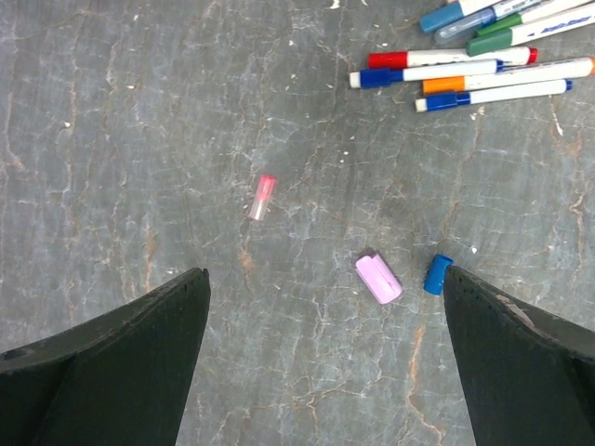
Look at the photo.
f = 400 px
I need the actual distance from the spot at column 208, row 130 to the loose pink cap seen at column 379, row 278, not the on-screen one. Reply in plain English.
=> A straight line from the spot at column 208, row 130 to the loose pink cap seen at column 379, row 278 would be 19.7 centimetres long.
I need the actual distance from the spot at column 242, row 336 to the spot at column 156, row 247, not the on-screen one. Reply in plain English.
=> A straight line from the spot at column 242, row 336 to the spot at column 156, row 247 would be 11.9 centimetres long.
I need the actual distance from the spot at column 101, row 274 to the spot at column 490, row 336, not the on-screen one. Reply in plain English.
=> A straight line from the spot at column 101, row 274 to the spot at column 490, row 336 would be 40.7 centimetres long.
